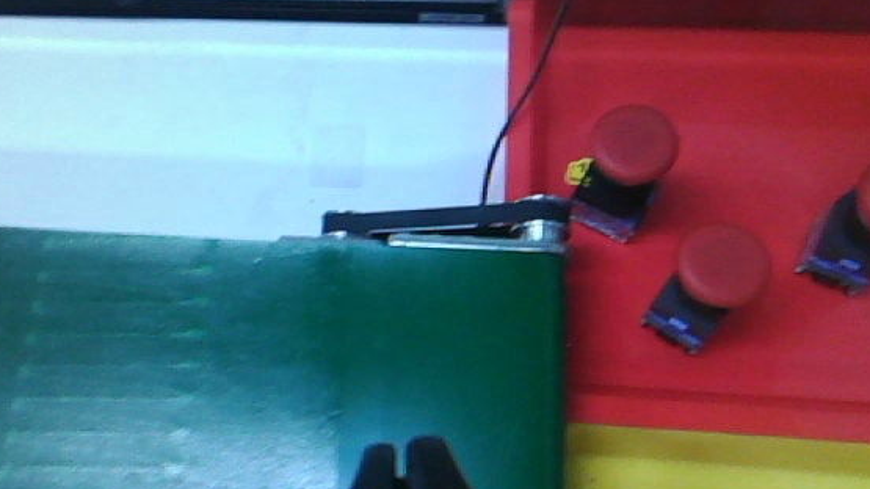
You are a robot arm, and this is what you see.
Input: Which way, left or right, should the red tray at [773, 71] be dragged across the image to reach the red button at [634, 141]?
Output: left
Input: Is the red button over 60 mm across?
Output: nope
